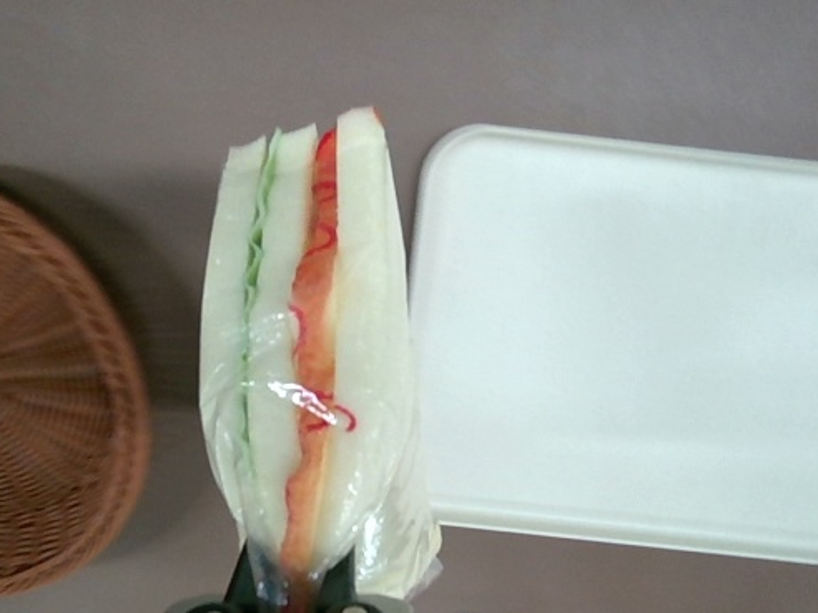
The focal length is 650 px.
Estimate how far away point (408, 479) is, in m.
0.16
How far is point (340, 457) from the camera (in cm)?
14.3
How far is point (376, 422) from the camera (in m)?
0.15
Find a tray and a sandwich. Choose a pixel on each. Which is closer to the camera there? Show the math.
Tray: pixel (675, 348), depth ≈ 41.3 cm
Sandwich: pixel (306, 364), depth ≈ 15.1 cm
Comparison: 15.1 < 41.3
Answer: sandwich
